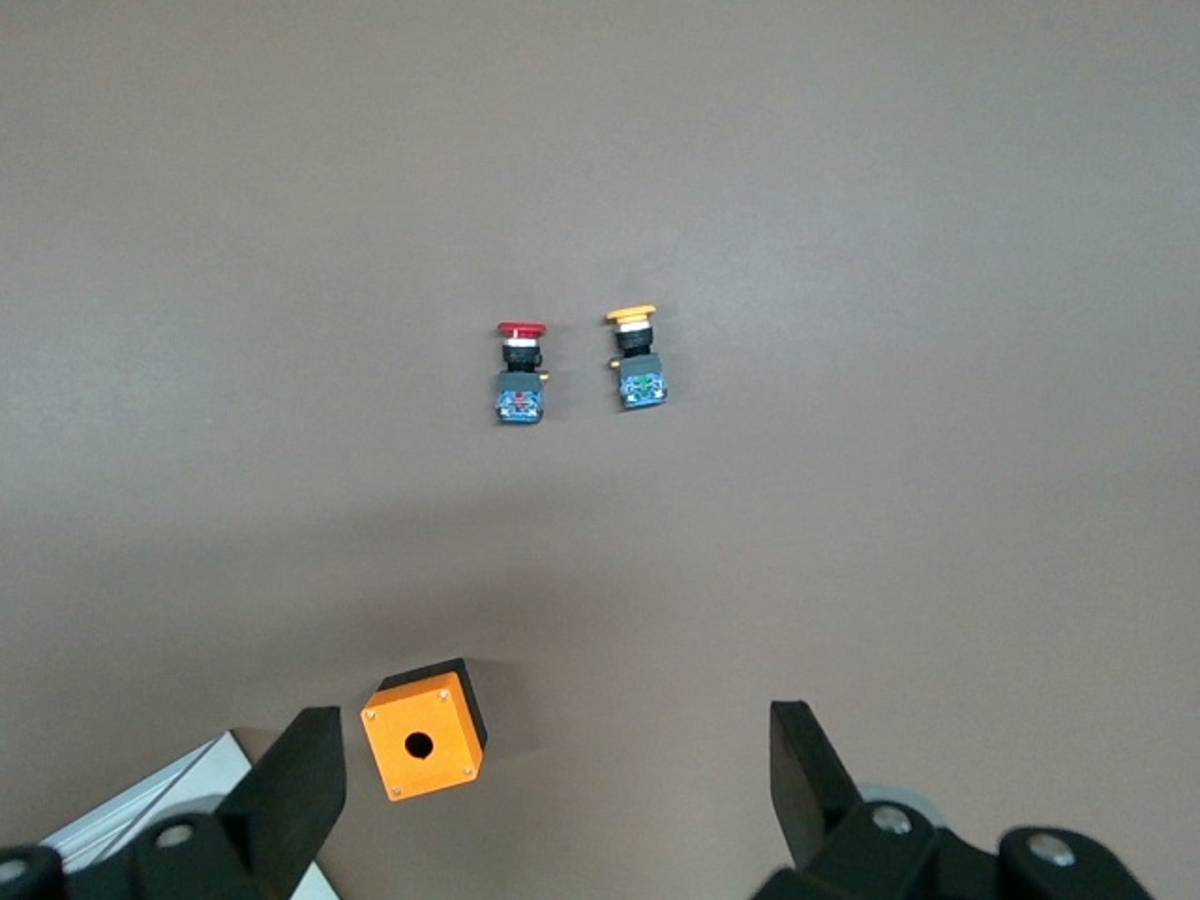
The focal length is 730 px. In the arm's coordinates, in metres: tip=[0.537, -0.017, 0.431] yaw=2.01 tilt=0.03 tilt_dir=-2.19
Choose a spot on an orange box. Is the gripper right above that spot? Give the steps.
Orange box: pixel (426, 735)
Going straight down, the gripper lands at: (595, 479)
Offset right in the picture: about -0.133 m
Offset up in the picture: about -0.192 m
Picture right, in the arm's axes = (cos(yaw), sin(yaw)) = (cos(2.01), sin(2.01)) = (-0.425, 0.905)
Picture up, in the arm's axes = (-sin(yaw), cos(yaw)) = (-0.905, -0.425)
Move = offset right * picture right + offset up * picture up = -0.133 * (-0.425, 0.905) + (-0.192) * (-0.905, -0.425) = (0.230, -0.039) m
Target = tip + move = (0.537, -0.017) + (0.230, -0.039) = (0.767, -0.056) m
Length of the move = sqrt(0.230^2 + (-0.039)^2) = 0.233 m
Lined up (within 0.02 m)? 0.233 >= 0.02, so no
